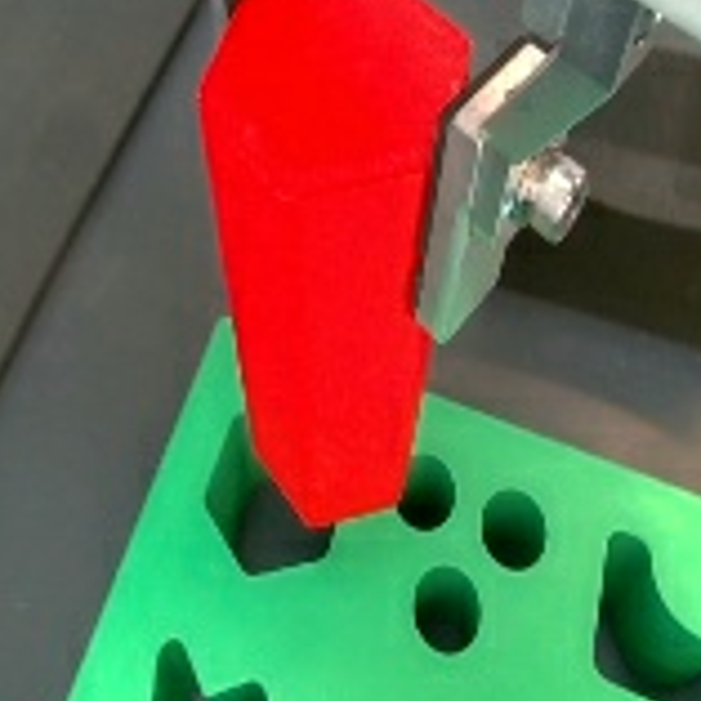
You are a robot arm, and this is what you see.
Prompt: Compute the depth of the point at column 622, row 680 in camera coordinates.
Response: 10.6 inches

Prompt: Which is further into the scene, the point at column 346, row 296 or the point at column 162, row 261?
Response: the point at column 162, row 261

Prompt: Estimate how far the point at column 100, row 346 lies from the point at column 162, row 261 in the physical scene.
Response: 1.8 inches

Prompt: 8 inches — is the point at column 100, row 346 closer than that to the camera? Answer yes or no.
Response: no

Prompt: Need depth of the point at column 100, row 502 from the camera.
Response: 11.9 inches

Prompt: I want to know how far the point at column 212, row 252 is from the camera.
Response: 14.0 inches

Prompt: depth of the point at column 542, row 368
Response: 12.7 inches

